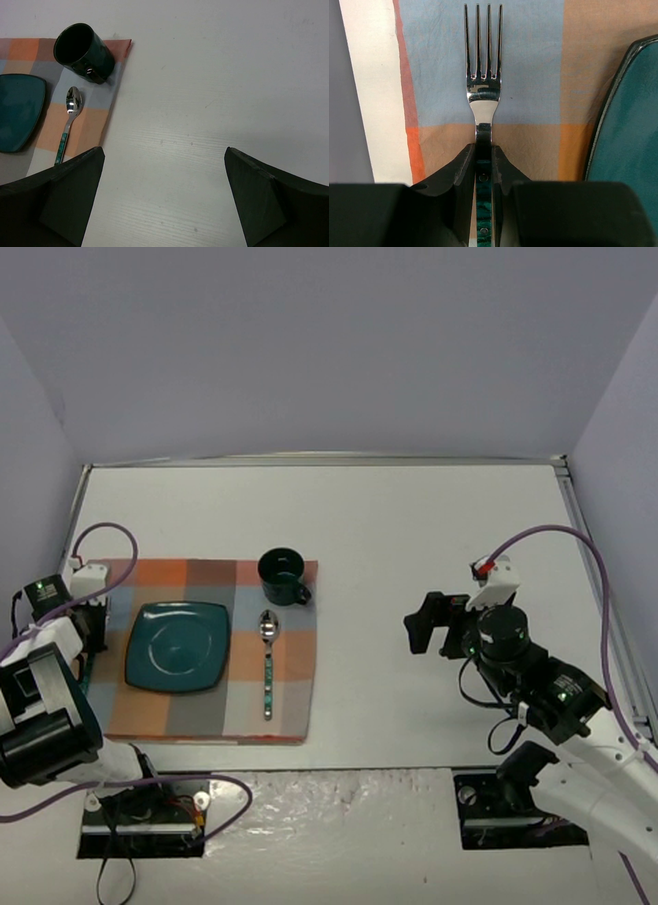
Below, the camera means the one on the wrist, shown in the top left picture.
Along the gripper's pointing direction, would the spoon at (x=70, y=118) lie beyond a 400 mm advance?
no
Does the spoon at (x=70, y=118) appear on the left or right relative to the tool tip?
left
